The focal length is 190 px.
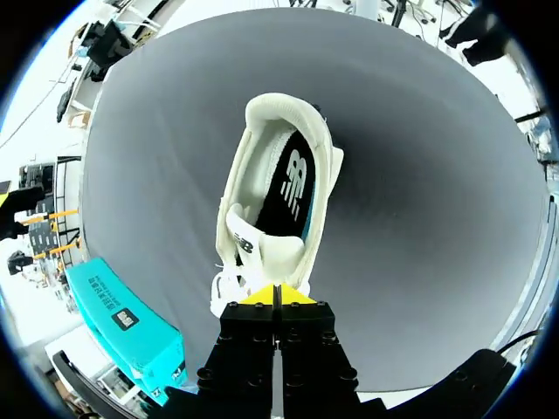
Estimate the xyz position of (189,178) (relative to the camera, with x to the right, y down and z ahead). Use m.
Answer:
(-0.129, -0.052, 0.243)

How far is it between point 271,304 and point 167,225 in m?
0.257

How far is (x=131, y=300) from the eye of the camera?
314mm

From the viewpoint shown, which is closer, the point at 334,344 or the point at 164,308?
the point at 334,344

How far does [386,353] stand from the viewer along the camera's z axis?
0.682 ft

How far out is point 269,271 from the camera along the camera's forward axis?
0.390 ft

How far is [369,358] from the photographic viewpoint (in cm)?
21.6

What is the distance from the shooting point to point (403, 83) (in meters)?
0.155

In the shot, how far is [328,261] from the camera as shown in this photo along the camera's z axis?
21.3 cm

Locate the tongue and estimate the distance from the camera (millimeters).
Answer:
(244, 242), 117 millimeters

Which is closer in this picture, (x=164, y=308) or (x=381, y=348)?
(x=381, y=348)

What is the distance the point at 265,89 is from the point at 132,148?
29.0 centimetres

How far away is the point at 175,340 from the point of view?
285 mm

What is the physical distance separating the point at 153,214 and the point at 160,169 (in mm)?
80

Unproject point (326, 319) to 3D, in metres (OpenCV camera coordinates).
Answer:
(0.021, 0.047, 0.070)

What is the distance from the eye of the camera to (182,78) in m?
0.225

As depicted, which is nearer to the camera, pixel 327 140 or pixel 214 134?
pixel 327 140

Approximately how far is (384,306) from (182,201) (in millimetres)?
330
